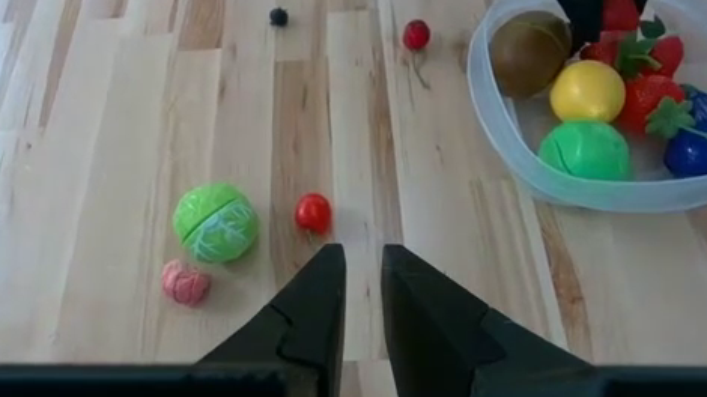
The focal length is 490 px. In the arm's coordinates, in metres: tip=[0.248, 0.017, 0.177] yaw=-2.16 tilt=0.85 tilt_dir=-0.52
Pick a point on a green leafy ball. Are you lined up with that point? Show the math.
Green leafy ball: at (214, 224)
Where the gripper would land if lowered vertically: (373, 378)
Offset right in the image ≈ -0.087 m
Offset up in the image ≈ 0.078 m
Image right, in the arm's axes = (cos(yaw), sin(yaw)) = (cos(-2.16), sin(-2.16)) = (-0.556, -0.831)
Image up, in the arm's axes = (-sin(yaw), cos(yaw)) = (0.831, -0.556)
Move = offset right × image right + offset up × image up = -0.087 × (-0.556, -0.831) + 0.078 × (0.831, -0.556) = (0.113, 0.029) m
New position = tip + move = (0.248, 0.017) + (0.113, 0.029) = (0.361, 0.046) m
Distance to move = √(0.113² + 0.029²) = 0.117 m
Lined up (within 0.02 m)? 0.117 ≥ 0.02, so no
